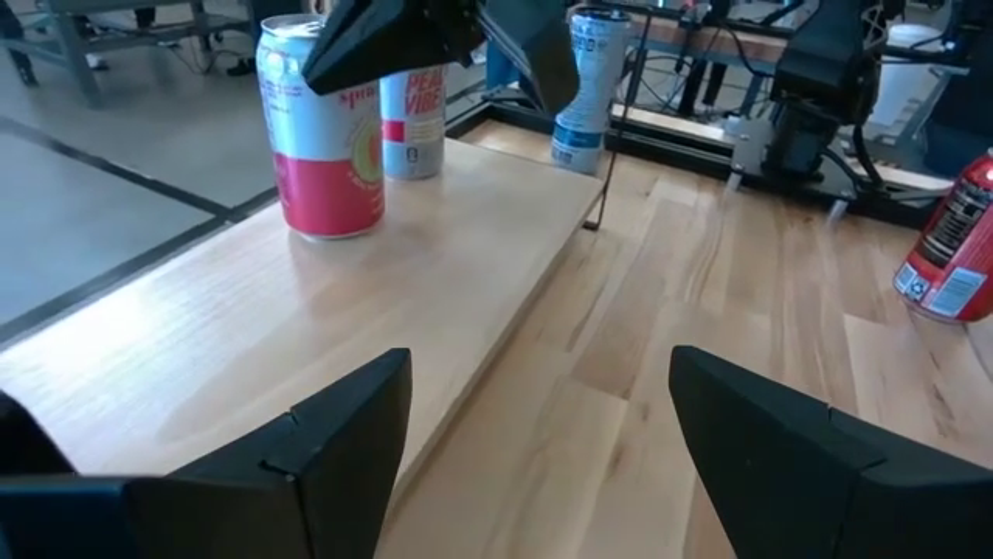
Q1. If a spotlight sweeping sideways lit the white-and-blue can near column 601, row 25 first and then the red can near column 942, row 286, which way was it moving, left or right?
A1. right

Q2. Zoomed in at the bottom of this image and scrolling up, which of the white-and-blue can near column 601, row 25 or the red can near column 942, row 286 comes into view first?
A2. the red can

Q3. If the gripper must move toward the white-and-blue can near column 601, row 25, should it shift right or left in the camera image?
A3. right

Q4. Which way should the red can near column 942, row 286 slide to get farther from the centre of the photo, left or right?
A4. right

